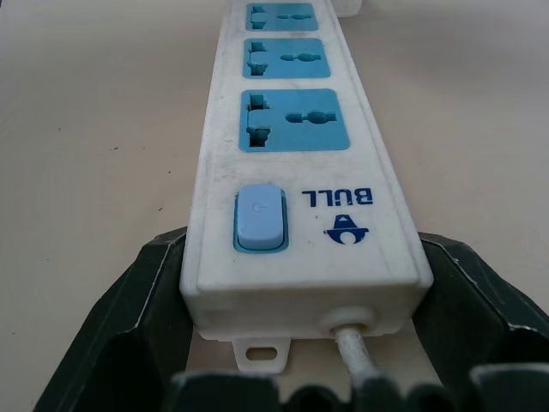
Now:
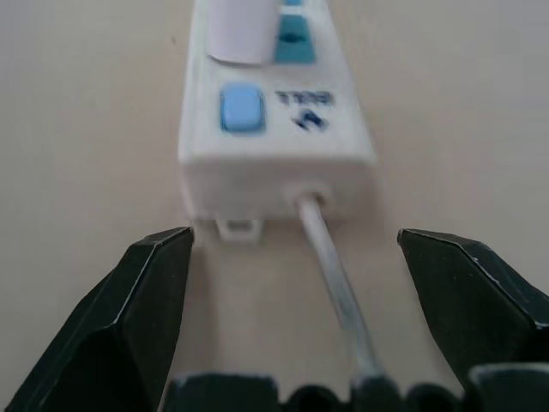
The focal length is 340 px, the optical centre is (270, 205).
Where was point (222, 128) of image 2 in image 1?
moved
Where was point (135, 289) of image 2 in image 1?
on the gripper
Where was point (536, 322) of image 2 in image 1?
on the gripper
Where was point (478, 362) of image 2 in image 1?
on the gripper
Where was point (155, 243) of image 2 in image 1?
on the gripper
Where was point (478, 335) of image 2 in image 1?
on the gripper
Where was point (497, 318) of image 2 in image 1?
on the gripper
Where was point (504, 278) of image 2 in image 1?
on the gripper
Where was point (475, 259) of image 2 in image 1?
on the gripper
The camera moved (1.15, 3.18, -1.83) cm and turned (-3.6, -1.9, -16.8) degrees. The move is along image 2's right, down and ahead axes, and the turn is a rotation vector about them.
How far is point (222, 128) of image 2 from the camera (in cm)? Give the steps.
Same point in image 1: it moved, so can't triangulate
Estimated depth ≈ 9.8 cm
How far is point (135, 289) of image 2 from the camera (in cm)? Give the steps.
Same point in image 1: it moves with the camera, so can't triangulate
Estimated depth ≈ 6.3 cm
